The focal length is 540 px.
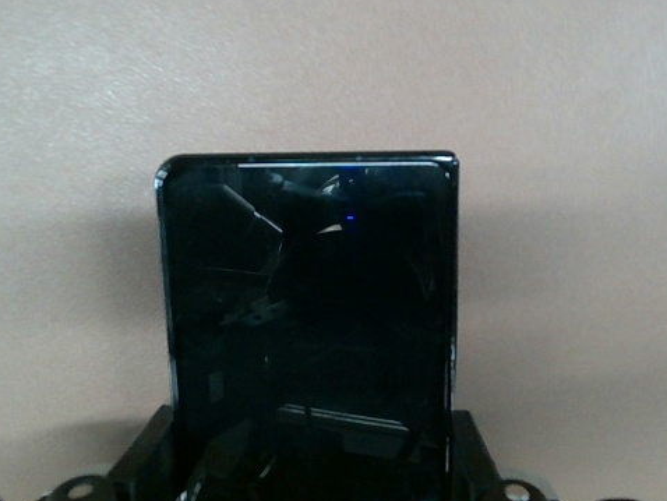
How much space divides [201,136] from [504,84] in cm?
9.3

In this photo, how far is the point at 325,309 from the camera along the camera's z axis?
0.127 meters

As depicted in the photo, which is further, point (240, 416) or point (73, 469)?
point (73, 469)

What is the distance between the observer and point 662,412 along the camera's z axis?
192 millimetres

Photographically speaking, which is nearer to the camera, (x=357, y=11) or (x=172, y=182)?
(x=172, y=182)

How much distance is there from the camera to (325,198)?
0.398ft

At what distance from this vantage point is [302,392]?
132 mm

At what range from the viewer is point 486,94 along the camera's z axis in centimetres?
16.3

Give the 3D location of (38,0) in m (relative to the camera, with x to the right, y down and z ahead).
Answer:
(-0.077, -0.065, 0.139)

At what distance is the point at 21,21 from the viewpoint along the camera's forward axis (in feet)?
0.456

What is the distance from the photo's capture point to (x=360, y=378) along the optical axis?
0.130 metres

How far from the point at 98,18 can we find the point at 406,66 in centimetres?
8.6

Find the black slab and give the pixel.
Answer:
(306, 330)

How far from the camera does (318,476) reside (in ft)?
0.445

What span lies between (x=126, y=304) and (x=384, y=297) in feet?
0.251

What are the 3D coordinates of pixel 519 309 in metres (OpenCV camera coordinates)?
(0.061, 0.019, 0.176)

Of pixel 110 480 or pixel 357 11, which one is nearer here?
pixel 110 480

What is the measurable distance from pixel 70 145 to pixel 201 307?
0.060 metres
